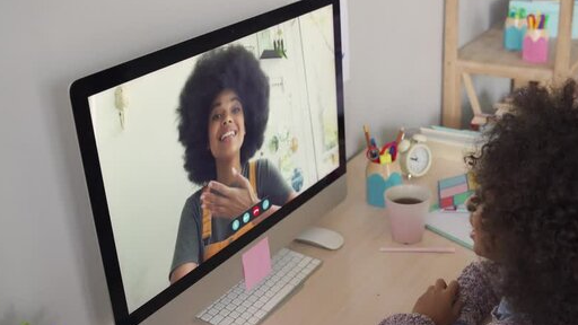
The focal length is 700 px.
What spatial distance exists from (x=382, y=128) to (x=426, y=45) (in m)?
0.26

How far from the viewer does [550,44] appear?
6.11 feet

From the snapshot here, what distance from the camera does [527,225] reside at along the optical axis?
79cm

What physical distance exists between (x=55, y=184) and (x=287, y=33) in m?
0.42

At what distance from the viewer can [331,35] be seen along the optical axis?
1.22 metres

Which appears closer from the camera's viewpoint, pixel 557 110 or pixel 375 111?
pixel 557 110

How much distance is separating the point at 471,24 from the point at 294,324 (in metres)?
1.23

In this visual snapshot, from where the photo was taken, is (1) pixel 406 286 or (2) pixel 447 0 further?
(2) pixel 447 0

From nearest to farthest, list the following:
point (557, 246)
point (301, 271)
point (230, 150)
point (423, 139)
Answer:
point (557, 246), point (230, 150), point (301, 271), point (423, 139)

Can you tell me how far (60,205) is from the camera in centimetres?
100

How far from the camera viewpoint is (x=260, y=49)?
1067mm

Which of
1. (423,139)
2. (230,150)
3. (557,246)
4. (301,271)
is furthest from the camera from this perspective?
(423,139)

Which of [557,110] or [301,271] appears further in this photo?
[301,271]

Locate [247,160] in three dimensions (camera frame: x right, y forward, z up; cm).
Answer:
(-6, 109, 0)

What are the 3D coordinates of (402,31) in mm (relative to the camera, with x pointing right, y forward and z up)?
(281, 1739, 325)

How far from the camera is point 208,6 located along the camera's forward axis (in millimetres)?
1146

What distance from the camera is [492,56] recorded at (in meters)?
1.85

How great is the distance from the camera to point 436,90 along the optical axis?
6.33 ft

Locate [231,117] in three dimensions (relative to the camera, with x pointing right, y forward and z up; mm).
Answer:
(-84, 1040, 66)

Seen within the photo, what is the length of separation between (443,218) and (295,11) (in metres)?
0.54

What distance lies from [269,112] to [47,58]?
347 mm

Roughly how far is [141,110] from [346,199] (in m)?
0.69

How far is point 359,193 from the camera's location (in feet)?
4.99
